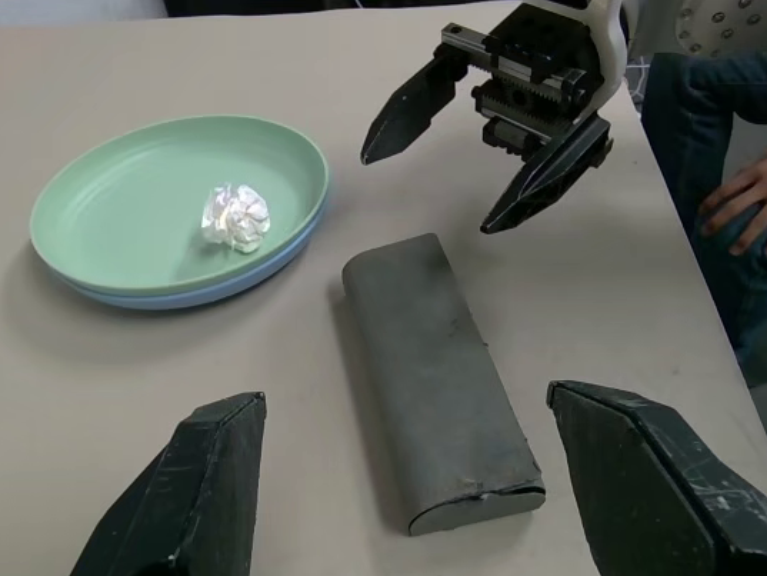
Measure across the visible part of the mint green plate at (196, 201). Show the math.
Real span ~ 18.8 cm
Edge pixels: (31, 239), (325, 173)
Span in pixels = sqrt((325 - 31)**2 + (239 - 173)**2) = 301 px
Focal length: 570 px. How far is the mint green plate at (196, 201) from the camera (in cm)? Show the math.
Distance from the camera = focal length * real span / span in pixels = 570 * 18.8 / 301 = 35.6 cm
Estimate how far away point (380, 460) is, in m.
0.259
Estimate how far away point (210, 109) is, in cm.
46.1
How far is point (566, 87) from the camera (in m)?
0.248
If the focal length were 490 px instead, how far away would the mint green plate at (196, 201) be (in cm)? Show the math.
Distance from the camera = focal length * real span / span in pixels = 490 * 18.8 / 301 = 30.6 cm
